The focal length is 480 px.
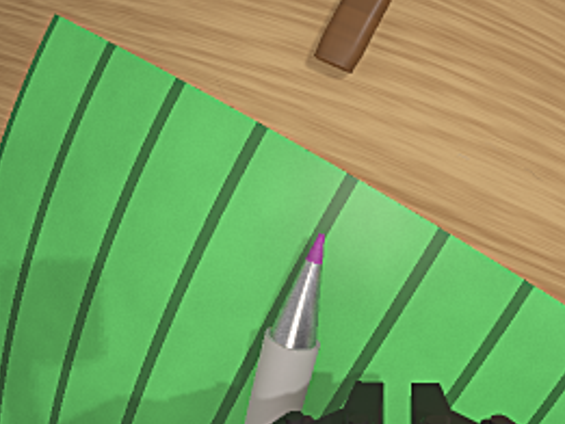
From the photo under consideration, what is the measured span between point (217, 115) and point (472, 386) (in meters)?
0.125

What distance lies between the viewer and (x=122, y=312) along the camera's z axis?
0.560ft

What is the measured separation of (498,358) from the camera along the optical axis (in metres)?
0.142

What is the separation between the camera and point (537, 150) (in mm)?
134

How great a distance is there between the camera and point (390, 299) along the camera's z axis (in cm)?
14.8

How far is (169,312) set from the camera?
0.544 ft

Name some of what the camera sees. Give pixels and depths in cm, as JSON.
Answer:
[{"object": "USB stick", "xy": [360, 14], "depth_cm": 13.5}, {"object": "marker", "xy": [288, 349], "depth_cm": 13.8}]

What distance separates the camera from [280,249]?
154mm

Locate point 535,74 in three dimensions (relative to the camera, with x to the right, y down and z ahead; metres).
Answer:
(0.078, -0.046, 0.132)

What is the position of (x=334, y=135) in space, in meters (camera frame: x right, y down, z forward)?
(0.016, -0.024, 0.148)

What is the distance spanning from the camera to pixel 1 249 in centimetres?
18.2

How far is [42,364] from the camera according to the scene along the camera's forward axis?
0.184 metres
